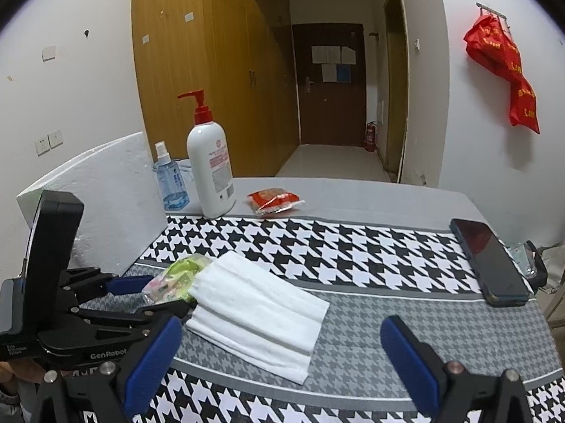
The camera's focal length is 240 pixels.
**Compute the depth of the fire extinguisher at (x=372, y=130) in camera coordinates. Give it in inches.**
118.7

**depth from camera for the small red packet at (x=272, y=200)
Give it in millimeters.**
340

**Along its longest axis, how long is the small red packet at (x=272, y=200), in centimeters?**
7.4

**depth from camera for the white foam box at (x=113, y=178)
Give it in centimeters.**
23.7

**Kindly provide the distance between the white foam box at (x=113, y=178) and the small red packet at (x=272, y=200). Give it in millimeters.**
222

